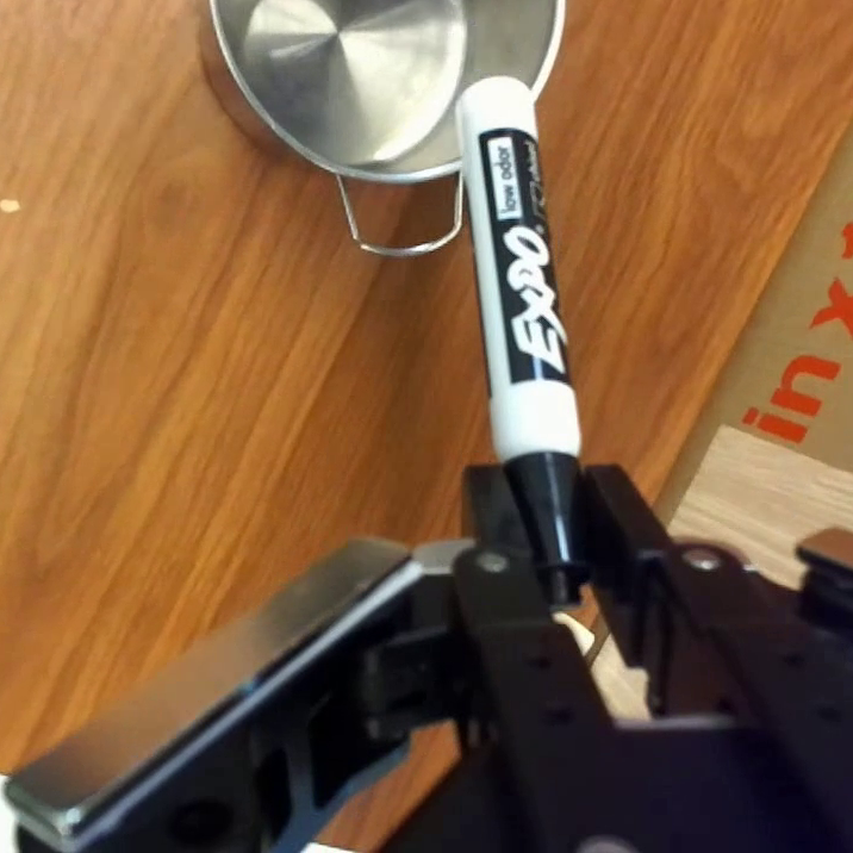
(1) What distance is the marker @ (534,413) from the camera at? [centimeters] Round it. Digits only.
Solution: 17
